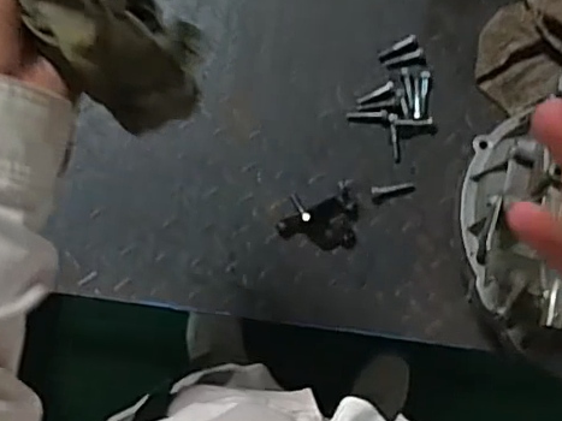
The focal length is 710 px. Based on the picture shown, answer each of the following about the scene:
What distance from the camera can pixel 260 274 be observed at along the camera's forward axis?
2.694ft

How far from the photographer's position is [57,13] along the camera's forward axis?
15.23 inches

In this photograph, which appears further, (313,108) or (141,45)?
(313,108)

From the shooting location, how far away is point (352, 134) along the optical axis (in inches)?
32.99

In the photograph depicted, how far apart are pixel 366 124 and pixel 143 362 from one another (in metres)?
0.756

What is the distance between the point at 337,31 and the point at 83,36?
0.524m

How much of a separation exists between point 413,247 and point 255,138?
22.5 centimetres

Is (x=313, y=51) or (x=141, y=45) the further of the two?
(x=313, y=51)

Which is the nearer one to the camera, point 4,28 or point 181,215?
point 4,28

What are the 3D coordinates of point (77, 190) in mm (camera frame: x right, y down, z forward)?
(-221, -22, 790)

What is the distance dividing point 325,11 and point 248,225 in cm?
27.5

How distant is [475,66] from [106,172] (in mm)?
457

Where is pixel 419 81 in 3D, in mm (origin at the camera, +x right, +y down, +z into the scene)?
(167, -156, 847)

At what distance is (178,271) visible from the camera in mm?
811

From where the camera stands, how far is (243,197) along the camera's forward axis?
0.825m

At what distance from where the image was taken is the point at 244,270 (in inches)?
32.25

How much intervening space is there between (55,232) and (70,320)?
52.0 cm

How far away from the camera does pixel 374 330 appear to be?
0.831m

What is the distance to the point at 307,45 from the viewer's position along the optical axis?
852 millimetres

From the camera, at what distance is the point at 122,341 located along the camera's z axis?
1339 mm

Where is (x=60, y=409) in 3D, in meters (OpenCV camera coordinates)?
(-0.385, 0.350, 1.268)
